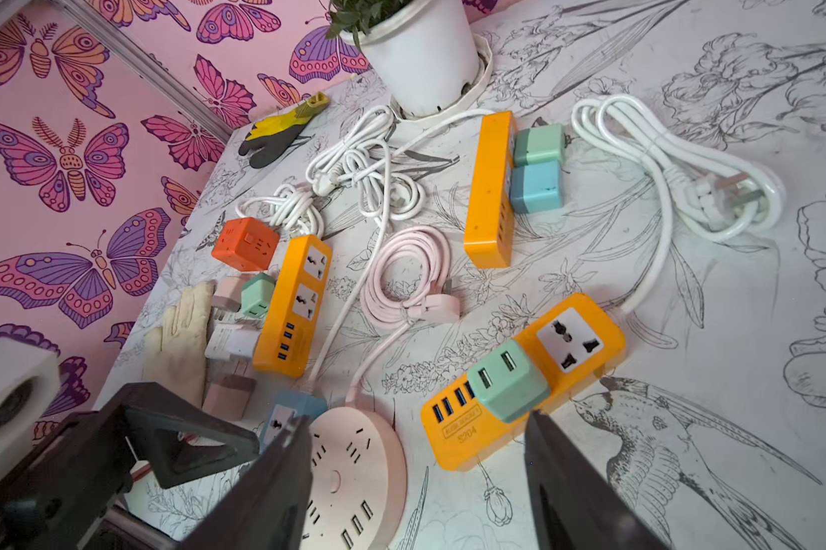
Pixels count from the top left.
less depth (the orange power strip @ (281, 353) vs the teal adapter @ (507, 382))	the teal adapter
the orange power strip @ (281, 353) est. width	5.6 centimetres
